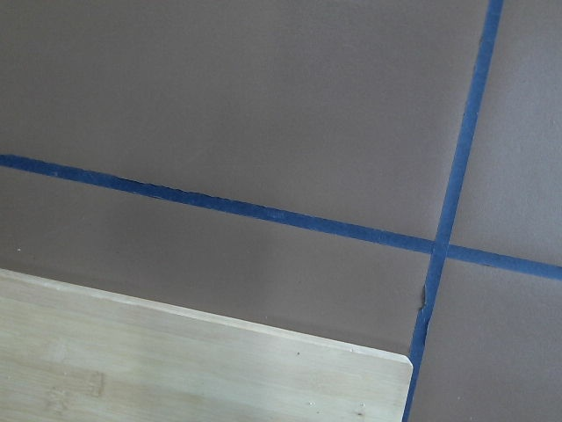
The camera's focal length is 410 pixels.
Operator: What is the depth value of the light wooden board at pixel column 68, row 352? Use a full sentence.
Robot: The range from the camera to the light wooden board at pixel column 68, row 352 is 291 millimetres.
